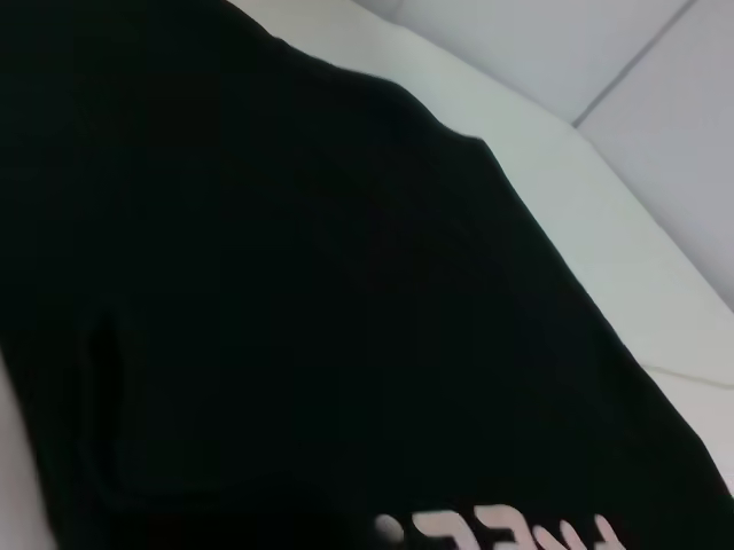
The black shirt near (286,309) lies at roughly 34.5 cm from the camera.
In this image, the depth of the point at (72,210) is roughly 30.7 cm.
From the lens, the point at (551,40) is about 96.9 cm away.
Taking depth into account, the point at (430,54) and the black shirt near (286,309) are 62.4 cm apart.
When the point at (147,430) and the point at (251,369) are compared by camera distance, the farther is the point at (251,369).
